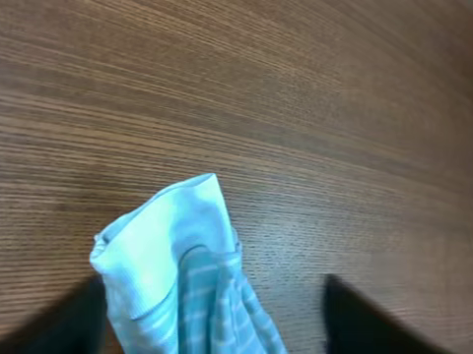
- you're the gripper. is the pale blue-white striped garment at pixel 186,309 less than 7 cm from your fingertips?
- Yes.
